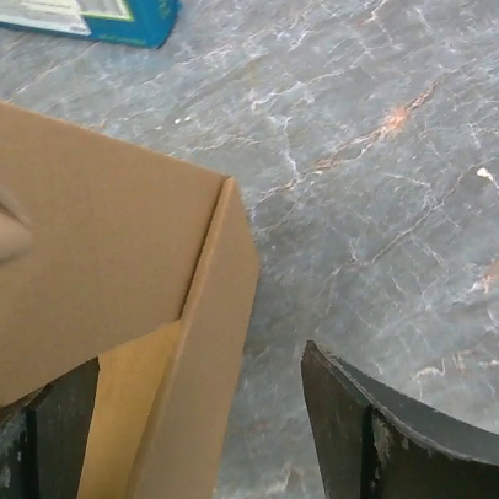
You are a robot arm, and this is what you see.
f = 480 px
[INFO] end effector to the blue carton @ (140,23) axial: 25.8 centimeters
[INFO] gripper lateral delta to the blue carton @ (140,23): Left 3.7 centimeters
